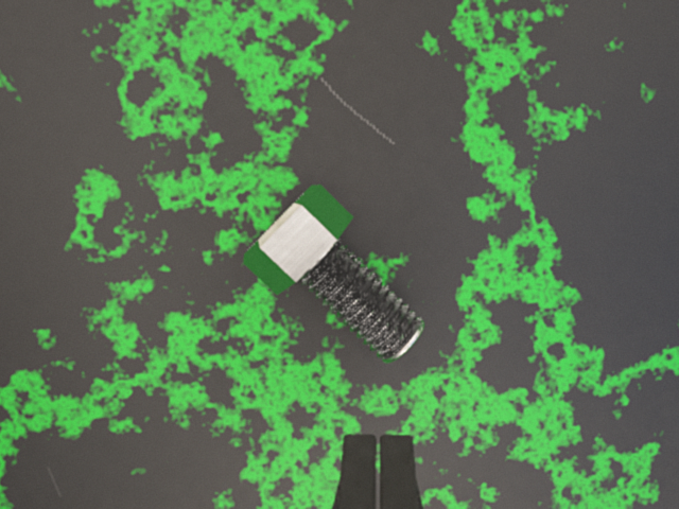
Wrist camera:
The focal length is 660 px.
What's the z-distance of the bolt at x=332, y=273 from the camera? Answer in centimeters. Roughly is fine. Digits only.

21

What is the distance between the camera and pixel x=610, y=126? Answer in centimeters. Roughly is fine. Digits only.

23

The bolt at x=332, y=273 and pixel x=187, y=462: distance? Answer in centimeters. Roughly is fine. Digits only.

9

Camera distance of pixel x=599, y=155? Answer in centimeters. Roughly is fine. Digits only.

24

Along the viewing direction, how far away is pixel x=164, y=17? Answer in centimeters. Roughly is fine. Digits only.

22

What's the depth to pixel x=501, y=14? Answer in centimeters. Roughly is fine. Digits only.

23

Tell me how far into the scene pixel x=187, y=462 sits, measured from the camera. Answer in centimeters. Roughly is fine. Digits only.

24

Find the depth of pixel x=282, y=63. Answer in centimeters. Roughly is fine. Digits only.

23

